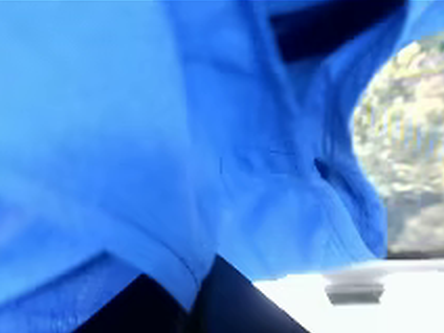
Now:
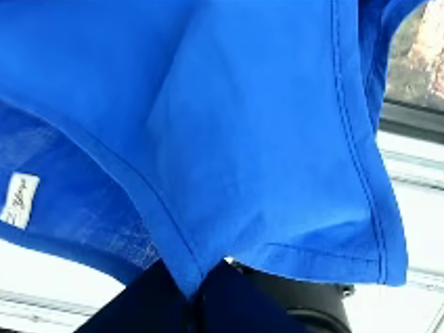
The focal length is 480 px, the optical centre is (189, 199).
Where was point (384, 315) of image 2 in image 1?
out of view
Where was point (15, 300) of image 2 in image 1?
out of view
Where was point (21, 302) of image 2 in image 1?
out of view
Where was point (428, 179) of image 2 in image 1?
out of view
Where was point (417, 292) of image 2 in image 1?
out of view
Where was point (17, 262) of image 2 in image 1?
out of view
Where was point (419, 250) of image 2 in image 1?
out of view
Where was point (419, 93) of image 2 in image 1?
out of view
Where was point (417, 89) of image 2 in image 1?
out of view
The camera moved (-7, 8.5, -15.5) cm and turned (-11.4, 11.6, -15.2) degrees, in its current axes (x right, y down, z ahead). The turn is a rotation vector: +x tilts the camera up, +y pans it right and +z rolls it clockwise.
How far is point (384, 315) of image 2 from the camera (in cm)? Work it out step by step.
In image 1: out of view, so can't triangulate
Estimated depth ≈ 49.0 cm
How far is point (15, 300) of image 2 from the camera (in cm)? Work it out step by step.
In image 1: out of view, so can't triangulate
Estimated depth ≈ 51.5 cm
